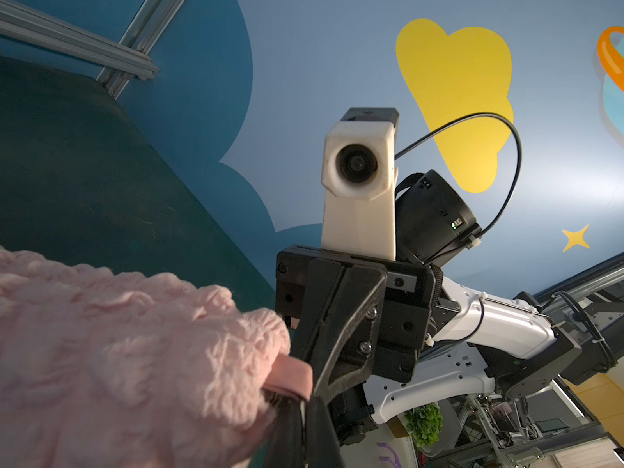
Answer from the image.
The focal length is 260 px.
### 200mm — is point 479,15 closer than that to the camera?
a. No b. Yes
a.

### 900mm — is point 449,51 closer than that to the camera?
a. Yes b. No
a.

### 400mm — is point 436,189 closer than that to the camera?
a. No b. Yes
b.

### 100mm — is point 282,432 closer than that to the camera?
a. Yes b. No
a.

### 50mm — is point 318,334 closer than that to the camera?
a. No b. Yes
a.

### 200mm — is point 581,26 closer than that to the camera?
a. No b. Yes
a.

